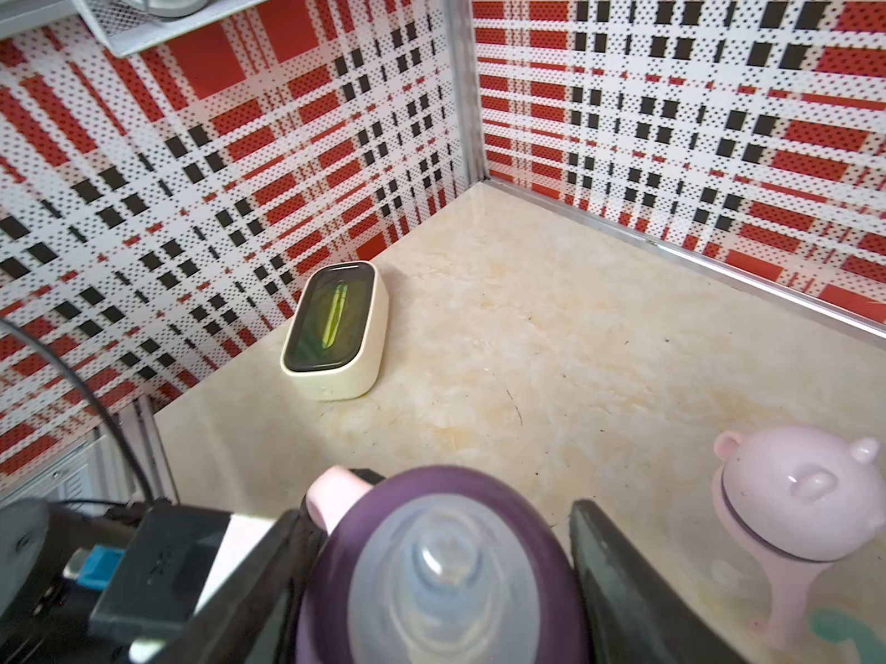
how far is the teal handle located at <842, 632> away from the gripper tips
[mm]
310 millimetres

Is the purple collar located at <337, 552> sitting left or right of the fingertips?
Left

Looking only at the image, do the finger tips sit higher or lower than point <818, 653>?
Higher

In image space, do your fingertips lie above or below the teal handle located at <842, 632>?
Above

